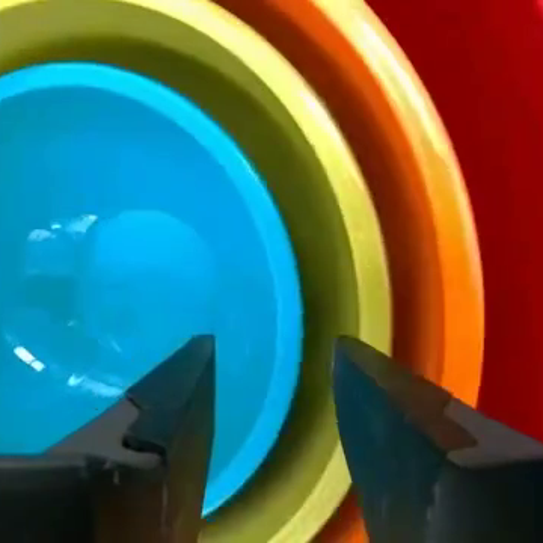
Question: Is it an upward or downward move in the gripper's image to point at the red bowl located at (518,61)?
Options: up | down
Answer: up

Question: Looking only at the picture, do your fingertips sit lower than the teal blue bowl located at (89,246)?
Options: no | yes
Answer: yes

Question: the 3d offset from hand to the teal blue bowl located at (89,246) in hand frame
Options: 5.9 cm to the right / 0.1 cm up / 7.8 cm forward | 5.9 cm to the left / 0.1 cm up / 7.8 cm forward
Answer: 5.9 cm to the left / 0.1 cm up / 7.8 cm forward

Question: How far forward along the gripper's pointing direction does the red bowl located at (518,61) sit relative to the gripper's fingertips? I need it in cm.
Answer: 2.3 cm

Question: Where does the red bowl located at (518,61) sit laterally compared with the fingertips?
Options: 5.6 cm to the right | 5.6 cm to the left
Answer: 5.6 cm to the right

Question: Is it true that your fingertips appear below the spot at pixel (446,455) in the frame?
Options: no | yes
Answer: no

